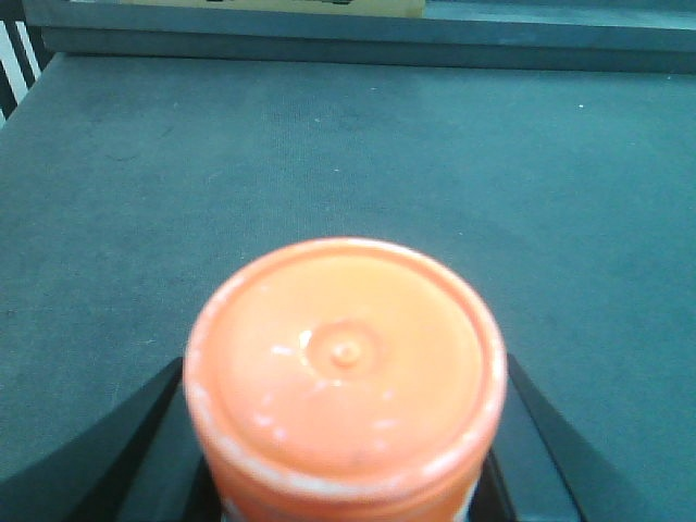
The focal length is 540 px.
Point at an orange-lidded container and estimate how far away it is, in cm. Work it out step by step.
Position in the image: (344, 367)
Endpoints: (184, 380), (505, 380)
Size in pixels = 505 - 184 = 321 px
Actual size ~ 4.8 cm
Depth = focal length * actual size / size in pixels = 540 * 4.8 / 321 = 8.1 cm
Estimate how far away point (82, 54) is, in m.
0.831
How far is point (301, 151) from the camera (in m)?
0.678
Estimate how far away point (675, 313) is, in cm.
51.7
